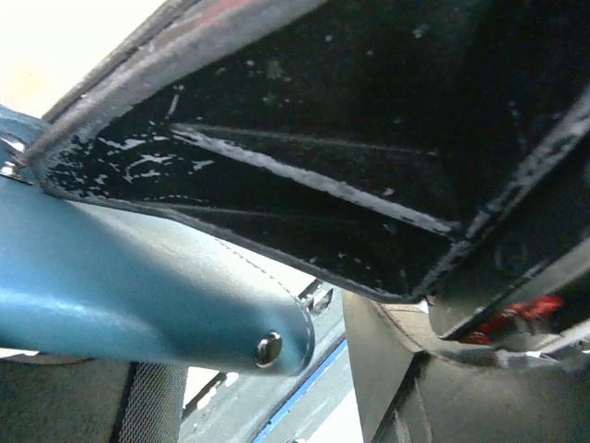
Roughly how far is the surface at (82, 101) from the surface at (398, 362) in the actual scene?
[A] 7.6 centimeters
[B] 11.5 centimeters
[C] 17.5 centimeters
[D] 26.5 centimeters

A

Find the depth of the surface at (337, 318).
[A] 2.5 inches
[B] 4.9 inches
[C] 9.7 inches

C

